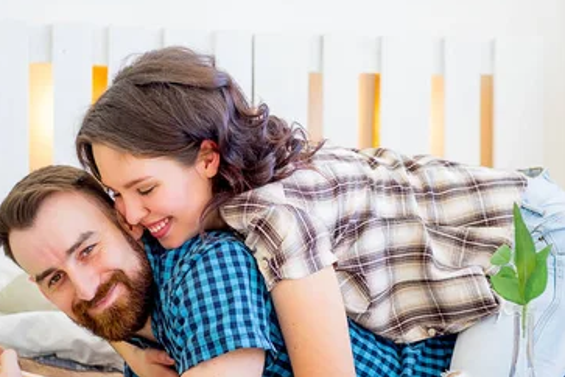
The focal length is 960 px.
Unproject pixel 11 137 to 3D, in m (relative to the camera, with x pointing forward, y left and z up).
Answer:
(2.72, 0.76, 0.14)

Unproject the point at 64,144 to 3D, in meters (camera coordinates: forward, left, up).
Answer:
(2.73, 0.61, 0.12)

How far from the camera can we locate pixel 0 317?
81.0 inches

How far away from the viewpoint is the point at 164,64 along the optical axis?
1.52 metres

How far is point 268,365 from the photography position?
1.47m

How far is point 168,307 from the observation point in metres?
1.41

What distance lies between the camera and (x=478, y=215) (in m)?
1.70

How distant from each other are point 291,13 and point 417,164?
1277 mm

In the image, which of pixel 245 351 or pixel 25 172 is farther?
pixel 25 172

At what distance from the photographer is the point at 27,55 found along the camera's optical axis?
2717 millimetres

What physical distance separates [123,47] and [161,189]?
4.59 feet

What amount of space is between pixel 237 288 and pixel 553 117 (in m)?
1.97

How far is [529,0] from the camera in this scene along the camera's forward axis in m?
3.09

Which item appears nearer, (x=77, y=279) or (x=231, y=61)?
(x=77, y=279)

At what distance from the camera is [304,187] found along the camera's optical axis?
152cm

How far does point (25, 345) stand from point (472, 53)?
5.32 feet

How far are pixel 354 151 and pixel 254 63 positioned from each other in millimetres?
1100

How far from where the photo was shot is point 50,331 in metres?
2.02

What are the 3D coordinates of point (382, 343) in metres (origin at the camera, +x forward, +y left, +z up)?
(1.60, -0.17, -0.26)

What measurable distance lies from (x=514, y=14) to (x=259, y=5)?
824mm

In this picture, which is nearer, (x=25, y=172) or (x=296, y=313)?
(x=296, y=313)
